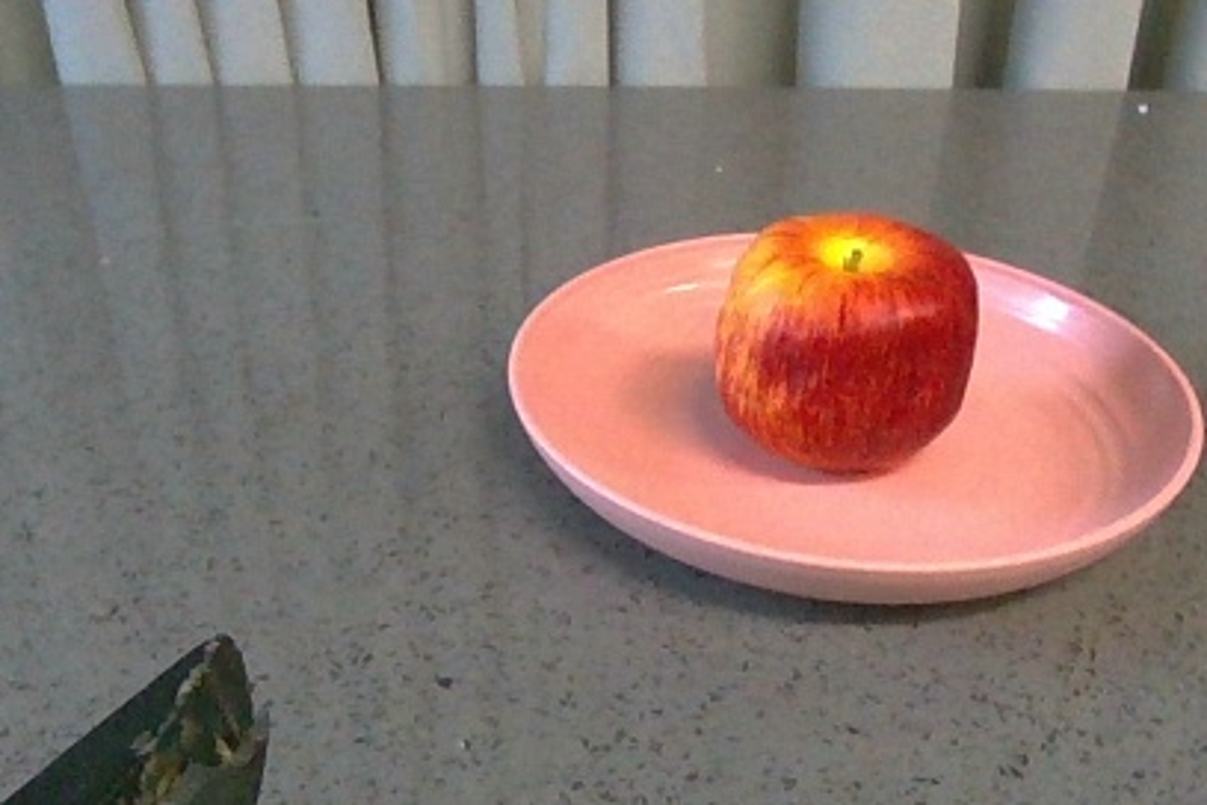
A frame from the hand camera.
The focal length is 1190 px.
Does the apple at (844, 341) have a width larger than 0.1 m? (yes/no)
No
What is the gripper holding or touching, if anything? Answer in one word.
Nothing
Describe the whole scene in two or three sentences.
A red and yellow apple sits on a round pink plate on a grey speckled countertop. Pale vertical folds, like those of a curtain or blinds, run along the back edge. The tip of a dark, worn-looking object, probably part of the gripper, pokes in at the bottom left corner.
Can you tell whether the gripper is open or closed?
No, only one dark tip shows at the bottom left, so it isn't clear whether the gripper is open or closed.
